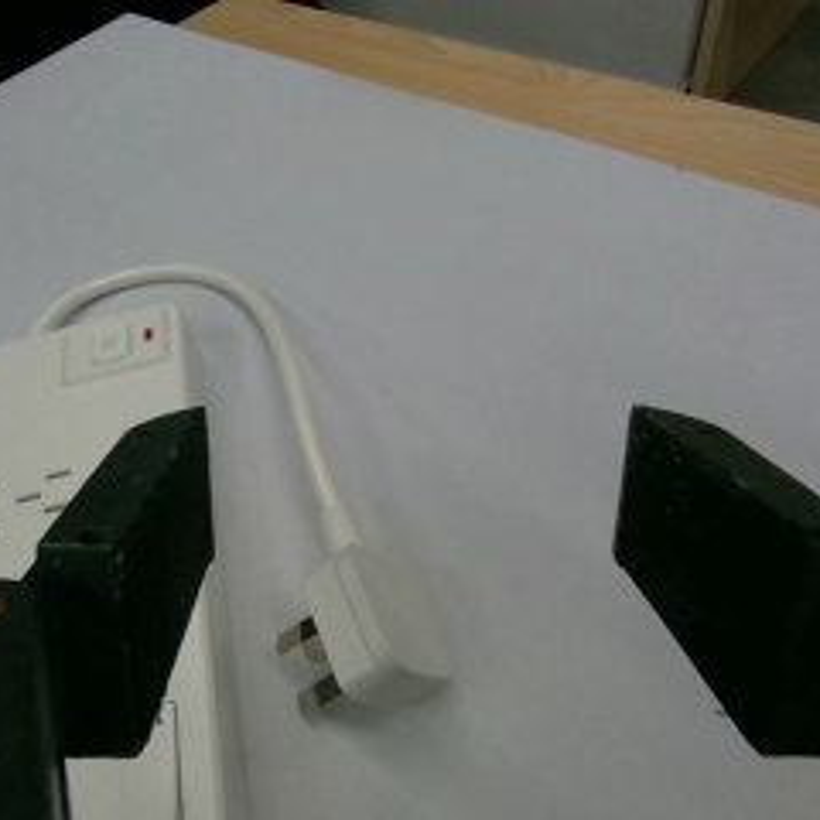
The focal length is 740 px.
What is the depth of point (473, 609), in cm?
20.7
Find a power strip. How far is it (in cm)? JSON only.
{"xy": [52, 391], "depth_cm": 25.1}
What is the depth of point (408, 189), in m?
0.34
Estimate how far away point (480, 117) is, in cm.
37.2
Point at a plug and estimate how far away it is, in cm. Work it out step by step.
Pixel: (370, 633)
Edges: (319, 567), (388, 705)
Size in pixels = √((388 - 319)² + (705 - 567)²) = 154 px
True size ≈ 3.6 cm
Depth = focal length × true size / size in pixels = 740 × 3.6 / 154 = 17.3 cm
